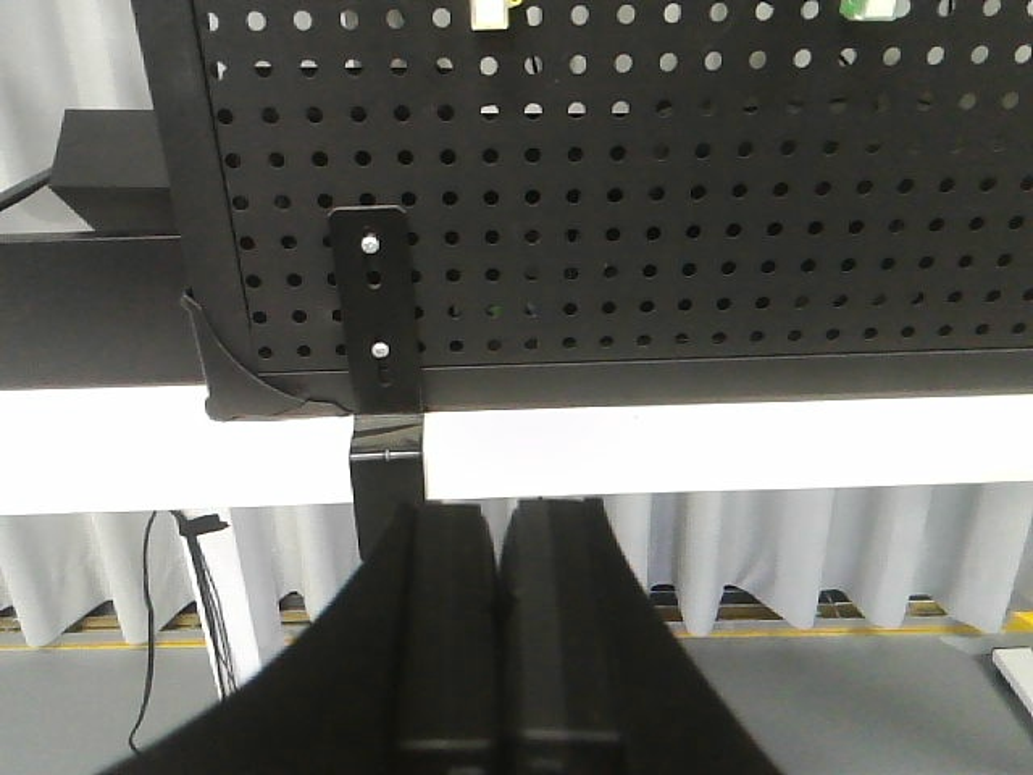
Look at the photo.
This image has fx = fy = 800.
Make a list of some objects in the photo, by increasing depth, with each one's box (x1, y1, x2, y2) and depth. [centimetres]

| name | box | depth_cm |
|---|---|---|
| black perforated metal panel | [195, 0, 1033, 373] | 31.5 |
| black metal bracket | [329, 207, 424, 555] | 32.1 |
| black metal bracket | [50, 110, 178, 234] | 35.2 |
| black cable | [171, 510, 237, 698] | 72.3 |
| white corrugated panel | [0, 484, 1033, 646] | 127.8 |

